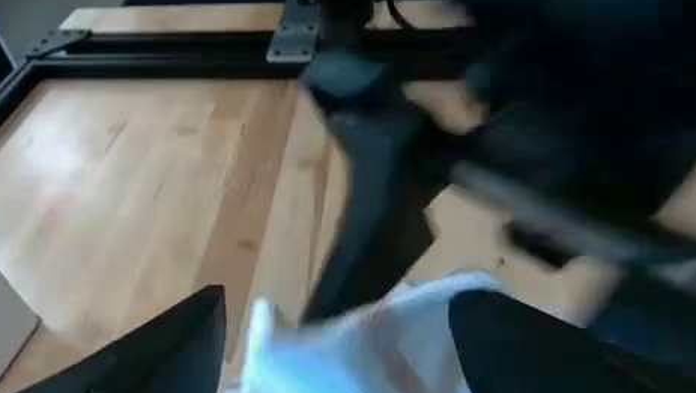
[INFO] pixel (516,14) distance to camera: 11.0 centimetres.
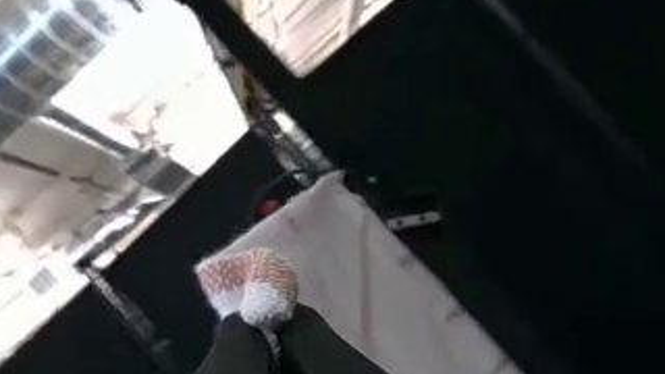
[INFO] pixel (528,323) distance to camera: 150.4 centimetres.
